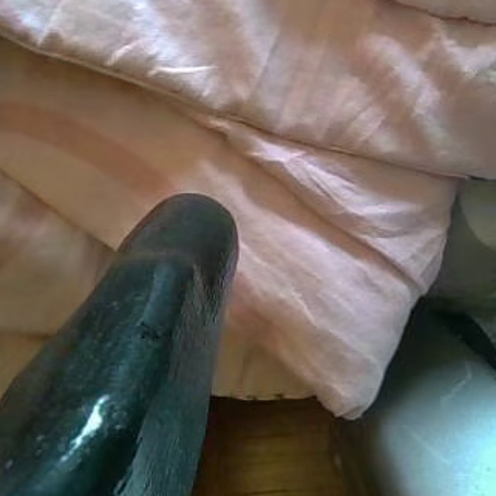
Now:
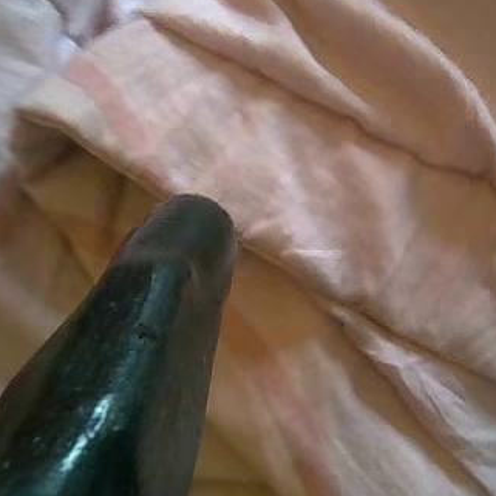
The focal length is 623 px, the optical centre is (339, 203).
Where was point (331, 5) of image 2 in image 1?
out of view
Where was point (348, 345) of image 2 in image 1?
[234, 153]
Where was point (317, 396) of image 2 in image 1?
hidden
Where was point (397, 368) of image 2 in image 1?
[282, 163]
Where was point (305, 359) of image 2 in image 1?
[198, 178]
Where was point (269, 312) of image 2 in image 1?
[153, 139]
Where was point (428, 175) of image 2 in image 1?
out of view
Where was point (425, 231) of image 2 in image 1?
[285, 31]
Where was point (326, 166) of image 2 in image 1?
out of view
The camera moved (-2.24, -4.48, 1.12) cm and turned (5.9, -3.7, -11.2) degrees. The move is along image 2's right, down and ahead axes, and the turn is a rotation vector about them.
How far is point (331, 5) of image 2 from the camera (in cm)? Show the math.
Match in image 1: out of view, so can't triangulate
Estimated depth: about 20.3 cm
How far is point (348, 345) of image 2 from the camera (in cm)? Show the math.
Match in image 1: (234, 153)
Lens distortion: small
With the camera's turn undone = (234, 153) rotated by (-5.9, 3.7, 11.2) degrees = (280, 202)
Shift in y = 202 - 345 = -143 px
Pixels from centre = 202 - 203 = -1 px
Depth = (focal length * move down - pixels from centre * move ahead) / shift = (623 * (-4.48) - (-1) * 1.12) / (-143) = (-2791.04 - (-1.12)) / (-143) = -2789.92 / (-143) = 19.5 cm
